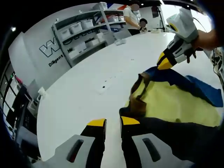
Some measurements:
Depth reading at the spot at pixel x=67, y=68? The spot at pixel x=67, y=68 sits about 78.2 inches away.
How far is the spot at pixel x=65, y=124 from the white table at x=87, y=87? They're about 7.5 inches apart.
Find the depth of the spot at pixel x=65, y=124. It's about 7.8 inches away.
